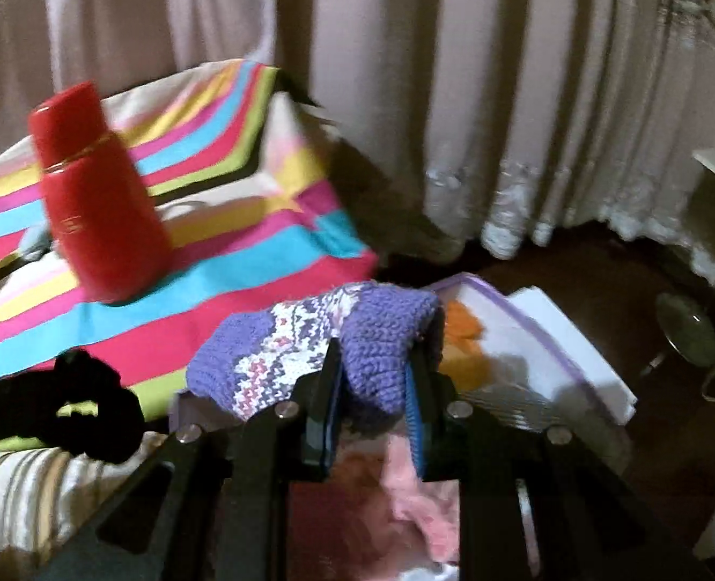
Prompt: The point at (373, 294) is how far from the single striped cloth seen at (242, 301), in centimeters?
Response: 21.6 cm.

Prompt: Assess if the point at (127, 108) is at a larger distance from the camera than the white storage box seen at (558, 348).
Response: Yes.

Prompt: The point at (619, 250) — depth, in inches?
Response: 50.9 in.

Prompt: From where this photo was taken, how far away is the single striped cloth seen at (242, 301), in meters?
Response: 0.308 m.

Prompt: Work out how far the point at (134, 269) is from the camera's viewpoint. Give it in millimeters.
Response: 290 mm.

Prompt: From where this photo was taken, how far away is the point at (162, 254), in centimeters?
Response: 32.6 cm.

